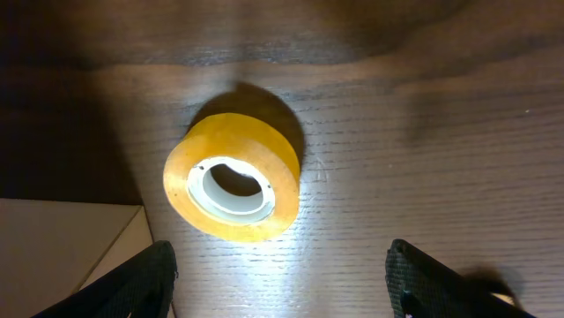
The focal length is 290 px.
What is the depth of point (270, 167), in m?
0.110
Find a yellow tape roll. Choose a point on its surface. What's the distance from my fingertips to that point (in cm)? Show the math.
Where the fingertips would meet: pixel (278, 262), depth ≈ 9.5 cm
Yellow tape roll: pixel (233, 140), depth ≈ 10.6 cm
Forward = object depth − fingertip depth = 10.6 − 9.5 = 1.1 cm
Right of the fingertips ≈ -1.6 cm
Down from the fingertips ≈ -4.1 cm
Straight-line distance = √(forward² + right² + down²) = √(1.1² + (-1.6)² + (-4.1)²) = 4.5 cm
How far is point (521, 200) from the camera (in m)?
0.129
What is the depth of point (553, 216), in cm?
13.2
